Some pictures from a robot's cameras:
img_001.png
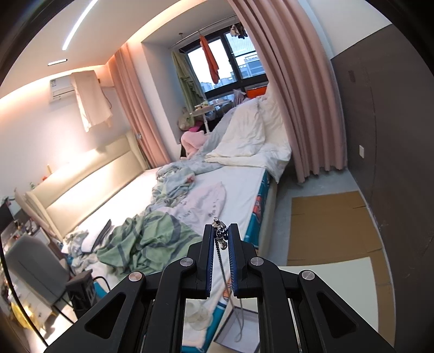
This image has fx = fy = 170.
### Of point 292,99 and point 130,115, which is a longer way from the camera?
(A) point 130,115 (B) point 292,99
(A) point 130,115

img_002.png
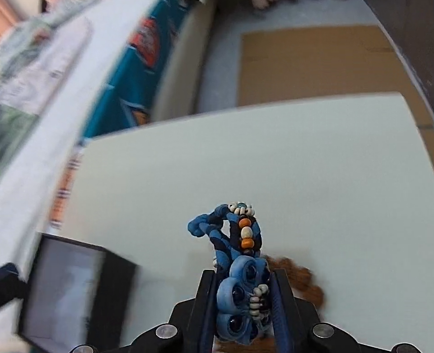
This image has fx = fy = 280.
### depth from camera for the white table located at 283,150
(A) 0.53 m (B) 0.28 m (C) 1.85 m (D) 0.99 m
(B) 0.28 m

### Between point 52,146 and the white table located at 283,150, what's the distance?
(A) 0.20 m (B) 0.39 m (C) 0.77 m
(B) 0.39 m

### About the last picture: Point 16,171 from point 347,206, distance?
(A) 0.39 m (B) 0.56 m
(B) 0.56 m

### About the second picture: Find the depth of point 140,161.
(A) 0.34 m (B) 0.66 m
(A) 0.34 m

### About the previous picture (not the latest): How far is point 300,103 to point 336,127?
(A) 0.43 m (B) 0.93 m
(A) 0.43 m

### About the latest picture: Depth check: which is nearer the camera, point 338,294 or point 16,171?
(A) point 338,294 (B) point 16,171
(A) point 338,294

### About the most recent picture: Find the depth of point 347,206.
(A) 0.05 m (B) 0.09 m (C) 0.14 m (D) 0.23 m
(D) 0.23 m

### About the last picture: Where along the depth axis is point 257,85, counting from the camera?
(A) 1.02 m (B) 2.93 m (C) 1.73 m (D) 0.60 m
(A) 1.02 m

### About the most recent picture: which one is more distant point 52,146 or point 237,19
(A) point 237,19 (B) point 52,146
(A) point 237,19

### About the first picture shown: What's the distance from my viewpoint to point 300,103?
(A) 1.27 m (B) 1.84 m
(A) 1.27 m

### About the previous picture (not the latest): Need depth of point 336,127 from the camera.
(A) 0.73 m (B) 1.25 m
(B) 1.25 m

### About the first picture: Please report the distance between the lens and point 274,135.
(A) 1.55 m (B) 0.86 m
(A) 1.55 m

